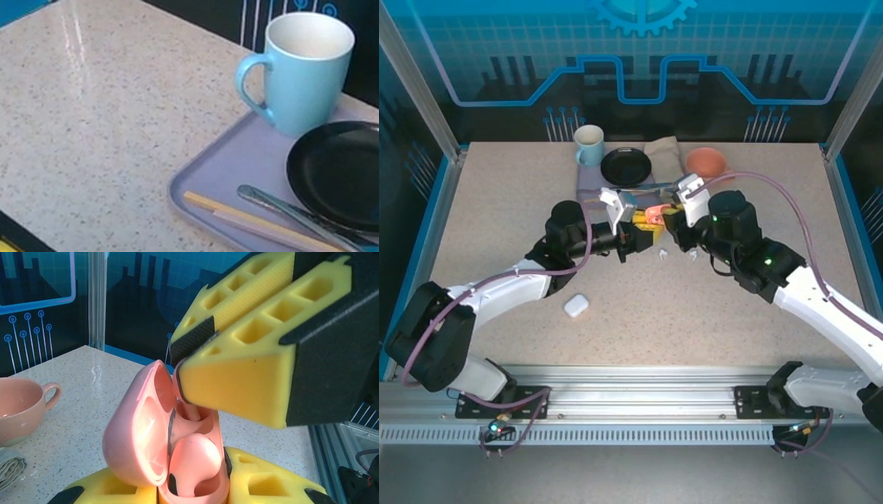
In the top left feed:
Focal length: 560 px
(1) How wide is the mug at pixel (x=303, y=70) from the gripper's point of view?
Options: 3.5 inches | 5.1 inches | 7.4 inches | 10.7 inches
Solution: 3.5 inches
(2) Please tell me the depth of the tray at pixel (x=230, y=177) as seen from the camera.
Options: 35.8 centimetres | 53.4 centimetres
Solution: 53.4 centimetres
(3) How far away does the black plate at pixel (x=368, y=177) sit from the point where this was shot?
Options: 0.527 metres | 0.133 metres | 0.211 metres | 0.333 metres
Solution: 0.527 metres
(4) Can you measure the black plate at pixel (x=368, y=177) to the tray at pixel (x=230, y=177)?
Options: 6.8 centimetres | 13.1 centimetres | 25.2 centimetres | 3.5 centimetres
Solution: 13.1 centimetres
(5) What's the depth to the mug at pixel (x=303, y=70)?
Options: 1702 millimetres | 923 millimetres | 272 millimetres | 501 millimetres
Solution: 501 millimetres
